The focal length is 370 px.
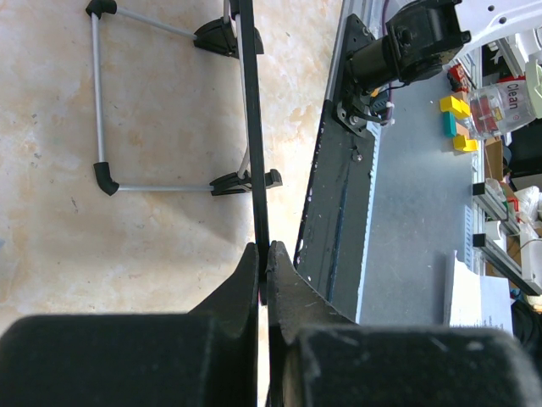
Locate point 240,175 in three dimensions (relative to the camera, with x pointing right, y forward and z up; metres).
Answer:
(-0.029, 0.337, 0.026)

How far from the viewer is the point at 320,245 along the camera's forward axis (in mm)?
443

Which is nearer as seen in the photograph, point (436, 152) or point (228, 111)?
point (228, 111)

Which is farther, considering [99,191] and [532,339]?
[532,339]

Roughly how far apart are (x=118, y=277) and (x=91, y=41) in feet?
0.615

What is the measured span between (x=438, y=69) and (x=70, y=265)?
17.79 inches

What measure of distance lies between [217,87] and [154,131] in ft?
0.296

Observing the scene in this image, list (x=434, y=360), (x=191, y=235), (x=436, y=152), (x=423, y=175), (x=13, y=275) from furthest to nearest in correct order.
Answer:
(x=436, y=152) → (x=423, y=175) → (x=191, y=235) → (x=13, y=275) → (x=434, y=360)

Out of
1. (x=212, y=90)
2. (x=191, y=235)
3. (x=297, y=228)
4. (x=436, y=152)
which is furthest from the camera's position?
(x=436, y=152)

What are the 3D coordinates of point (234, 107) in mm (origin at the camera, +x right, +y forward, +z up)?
(-39, 380, 100)

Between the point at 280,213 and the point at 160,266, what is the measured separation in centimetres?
15.4

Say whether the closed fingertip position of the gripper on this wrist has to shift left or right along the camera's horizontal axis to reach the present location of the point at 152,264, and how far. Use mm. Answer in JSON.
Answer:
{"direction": "left", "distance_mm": 94}

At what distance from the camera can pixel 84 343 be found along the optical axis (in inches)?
1.27

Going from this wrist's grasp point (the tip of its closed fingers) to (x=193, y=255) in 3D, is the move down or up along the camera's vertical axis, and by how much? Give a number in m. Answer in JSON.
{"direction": "down", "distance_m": 0.026}

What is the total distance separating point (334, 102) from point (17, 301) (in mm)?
422

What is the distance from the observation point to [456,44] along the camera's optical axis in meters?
0.423

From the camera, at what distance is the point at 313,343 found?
0.033 metres

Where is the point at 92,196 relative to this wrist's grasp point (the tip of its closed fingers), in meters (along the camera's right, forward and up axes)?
(-0.131, 0.120, 0.025)

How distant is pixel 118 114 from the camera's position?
29.3cm

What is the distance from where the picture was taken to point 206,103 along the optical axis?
0.357 m

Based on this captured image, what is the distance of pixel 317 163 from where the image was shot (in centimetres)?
46.2

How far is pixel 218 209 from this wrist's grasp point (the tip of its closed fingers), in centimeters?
20.6

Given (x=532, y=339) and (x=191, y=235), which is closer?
(x=191, y=235)

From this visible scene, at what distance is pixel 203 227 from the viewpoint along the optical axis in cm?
33.3

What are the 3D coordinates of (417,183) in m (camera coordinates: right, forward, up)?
(0.261, 0.652, 0.035)

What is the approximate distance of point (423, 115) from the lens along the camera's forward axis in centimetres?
71.8

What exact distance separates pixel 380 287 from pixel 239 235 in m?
0.258
